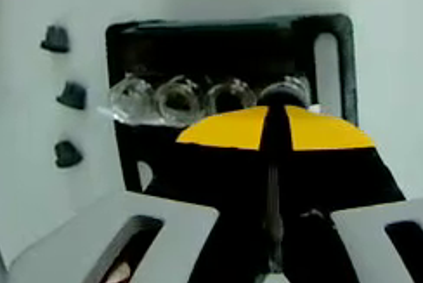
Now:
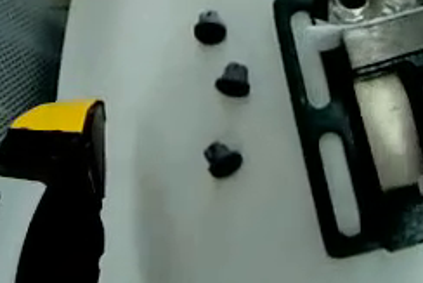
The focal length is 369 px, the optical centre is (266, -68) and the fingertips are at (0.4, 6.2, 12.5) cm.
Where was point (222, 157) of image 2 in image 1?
[65, 153]
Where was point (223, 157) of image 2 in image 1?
[66, 154]
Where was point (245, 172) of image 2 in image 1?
[81, 166]
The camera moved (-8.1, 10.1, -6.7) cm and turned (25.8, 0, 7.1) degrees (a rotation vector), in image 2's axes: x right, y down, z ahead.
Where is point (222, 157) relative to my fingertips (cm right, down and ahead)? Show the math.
Match in image 1: (65, 153)
Lens distortion: too large to triangulate
Estimated depth ≈ 15.7 cm
Right of the camera ≈ -2.2 cm
Down from the camera ≈ 11.1 cm
Offset = (right, down, depth) - fingertips = (-2.2, 11.1, 15.7) - (0.4, 6.2, 12.5) = (-2.6, 4.9, 3.2) cm
Would the fingertips close on that exact spot? no
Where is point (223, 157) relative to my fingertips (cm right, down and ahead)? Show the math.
Match in image 1: (66, 154)
Lens distortion: too large to triangulate
Estimated depth ≈ 15.7 cm
Right of the camera ≈ -2.1 cm
Down from the camera ≈ 11.1 cm
Offset = (right, down, depth) - fingertips = (-2.1, 11.1, 15.7) - (0.4, 6.2, 12.5) = (-2.5, 4.9, 3.2) cm
Would the fingertips close on that exact spot? no
